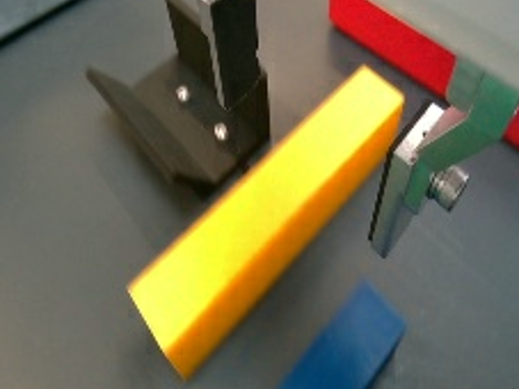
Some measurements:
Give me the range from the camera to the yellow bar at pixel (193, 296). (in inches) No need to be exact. The depth is 7 in.
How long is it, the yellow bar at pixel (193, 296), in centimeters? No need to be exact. Roughly 20 cm at its longest.
